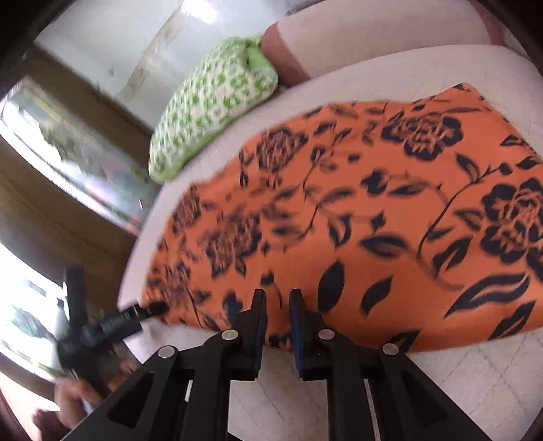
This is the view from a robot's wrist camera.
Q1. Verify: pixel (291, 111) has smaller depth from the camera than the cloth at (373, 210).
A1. nope

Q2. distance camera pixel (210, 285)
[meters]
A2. Somewhere near 0.180 meters.

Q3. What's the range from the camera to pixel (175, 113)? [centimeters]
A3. Roughly 46.1 centimeters.

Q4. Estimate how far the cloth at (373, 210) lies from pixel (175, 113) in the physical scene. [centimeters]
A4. About 57.5 centimeters, straight-line.

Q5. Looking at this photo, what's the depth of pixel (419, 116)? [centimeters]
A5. Close to 13.2 centimeters.

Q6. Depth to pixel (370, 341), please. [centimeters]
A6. It's roughly 8.5 centimeters from the lens.

